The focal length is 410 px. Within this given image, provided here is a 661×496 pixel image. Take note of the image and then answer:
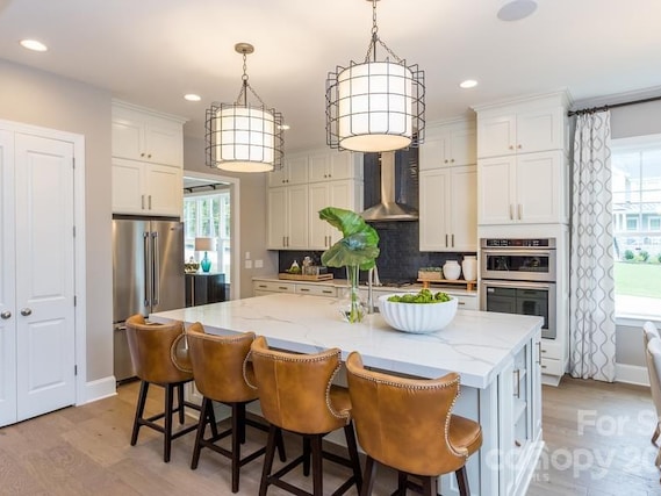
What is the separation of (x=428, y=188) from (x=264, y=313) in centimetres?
264

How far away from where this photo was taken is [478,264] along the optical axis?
425 cm

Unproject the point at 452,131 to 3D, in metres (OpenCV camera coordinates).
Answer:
(1.35, -1.29, 4.56)

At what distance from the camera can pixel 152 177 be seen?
4.29m

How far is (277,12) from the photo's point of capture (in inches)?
96.5

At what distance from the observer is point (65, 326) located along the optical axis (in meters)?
3.44

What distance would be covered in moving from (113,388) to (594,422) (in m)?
3.99

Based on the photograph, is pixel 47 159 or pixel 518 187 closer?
pixel 47 159

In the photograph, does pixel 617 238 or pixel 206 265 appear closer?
pixel 617 238

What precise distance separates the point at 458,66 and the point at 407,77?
137cm

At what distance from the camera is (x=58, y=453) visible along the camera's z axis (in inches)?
107

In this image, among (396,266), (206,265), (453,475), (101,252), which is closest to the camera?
(453,475)

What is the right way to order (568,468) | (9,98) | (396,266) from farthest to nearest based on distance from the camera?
(396,266) > (9,98) > (568,468)

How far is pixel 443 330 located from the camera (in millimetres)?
2369

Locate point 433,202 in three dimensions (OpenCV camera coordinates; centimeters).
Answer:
(118, -52, 471)

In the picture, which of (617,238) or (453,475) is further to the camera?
(617,238)

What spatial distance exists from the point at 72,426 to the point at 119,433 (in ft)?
1.42

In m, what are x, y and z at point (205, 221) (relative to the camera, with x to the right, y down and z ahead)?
(-2.30, -0.49, 7.59)

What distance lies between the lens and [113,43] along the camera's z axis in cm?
283

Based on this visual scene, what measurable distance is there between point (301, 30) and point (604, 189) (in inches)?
124

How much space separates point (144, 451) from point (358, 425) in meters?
1.79

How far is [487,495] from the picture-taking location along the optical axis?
6.17ft

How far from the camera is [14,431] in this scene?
3.03m
